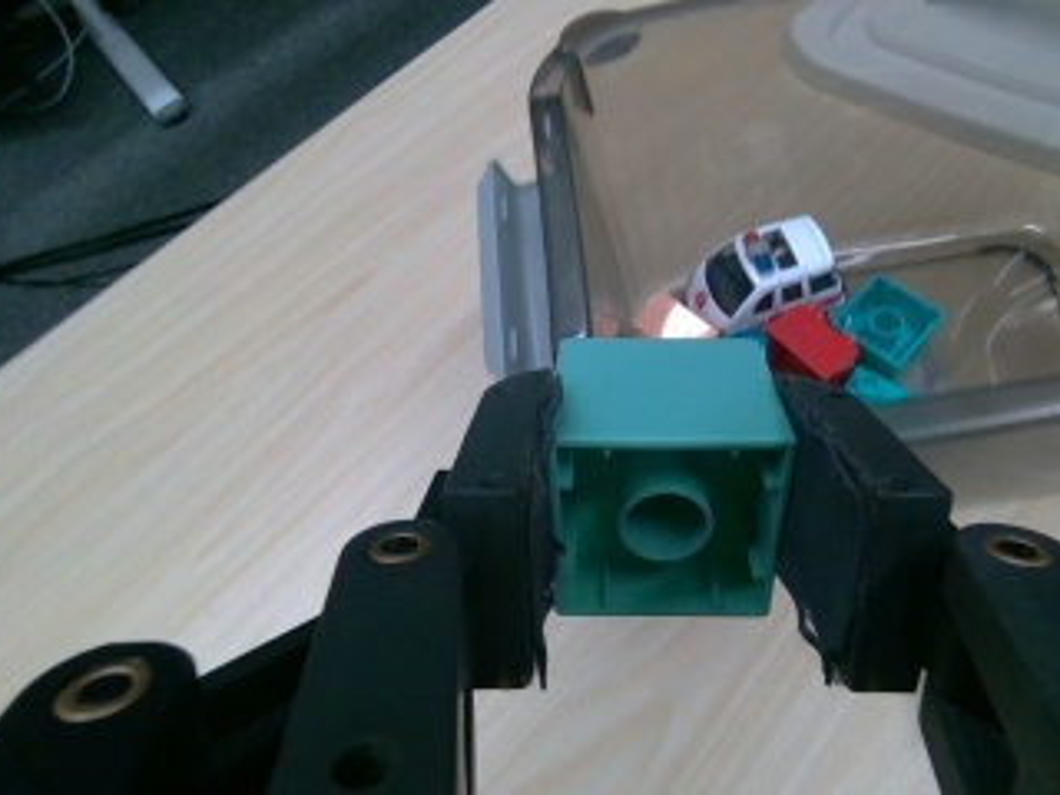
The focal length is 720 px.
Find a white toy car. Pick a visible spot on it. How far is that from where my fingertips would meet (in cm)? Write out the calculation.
Where the fingertips would meet: at (664, 445), depth ≈ 11.4 cm
White toy car: at (770, 273), depth ≈ 28.5 cm
Forward = object depth − fingertip depth = 28.5 − 11.4 = 17.1 cm
Right of the fingertips ≈ 5.7 cm
Down from the fingertips ≈ -5.7 cm
Straight-line distance = √(forward² + right² + down²) = √(17.1² + 5.7² + (-5.7)²) = 18.9 cm
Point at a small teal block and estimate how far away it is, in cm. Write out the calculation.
Position in the image: (892, 322)
Opposite edges: (858, 293), (917, 352)
Apparent size = √((917 − 858)² + (352 − 293)²) = 83 px
Physical size ≈ 3.3 cm
Distance from the camera = focal length × physical size / apparent size = 720 × 3.3 / 83 = 28.6 cm
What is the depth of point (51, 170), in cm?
146.6
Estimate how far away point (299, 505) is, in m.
0.314
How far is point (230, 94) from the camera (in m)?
1.502
